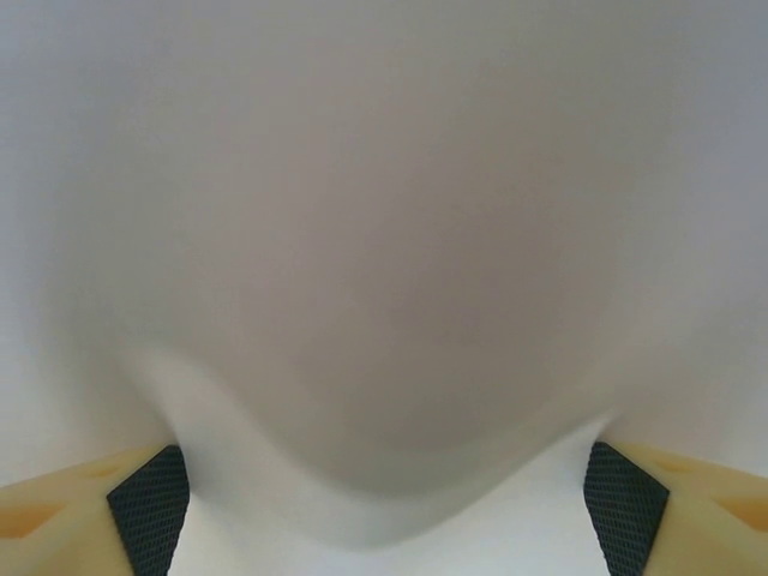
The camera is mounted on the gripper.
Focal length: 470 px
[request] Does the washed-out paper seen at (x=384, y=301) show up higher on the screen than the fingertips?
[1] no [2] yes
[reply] [2]
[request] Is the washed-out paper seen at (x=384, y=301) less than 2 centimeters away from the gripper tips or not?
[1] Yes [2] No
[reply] [2]
